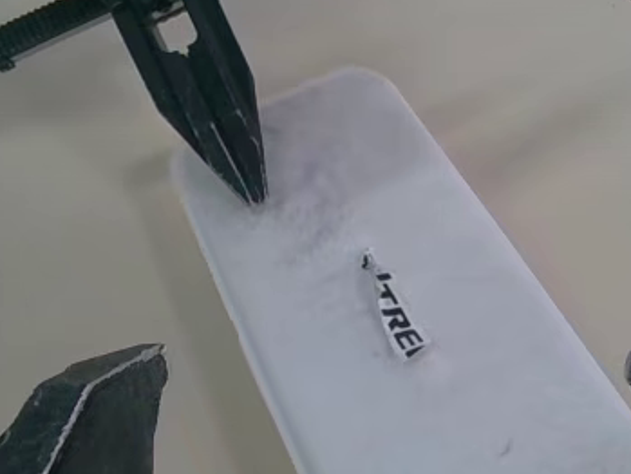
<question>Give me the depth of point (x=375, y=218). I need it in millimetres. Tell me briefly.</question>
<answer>The range from the camera to point (x=375, y=218) is 247 millimetres.</answer>
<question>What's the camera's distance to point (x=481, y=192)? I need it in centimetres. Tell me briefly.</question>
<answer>The depth of point (x=481, y=192) is 25.6 centimetres.</answer>
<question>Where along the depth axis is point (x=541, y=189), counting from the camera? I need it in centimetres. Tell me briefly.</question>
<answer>The z-distance from the camera to point (x=541, y=189) is 25.7 centimetres.</answer>
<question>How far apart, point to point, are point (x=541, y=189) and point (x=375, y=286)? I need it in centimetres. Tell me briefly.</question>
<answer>Point (x=541, y=189) and point (x=375, y=286) sit about 7.5 centimetres from each other.</answer>
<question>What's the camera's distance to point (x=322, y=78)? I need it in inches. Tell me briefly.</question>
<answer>Point (x=322, y=78) is at a depth of 11.7 inches.</answer>
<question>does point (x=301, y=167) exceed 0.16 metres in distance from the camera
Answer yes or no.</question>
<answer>Yes</answer>
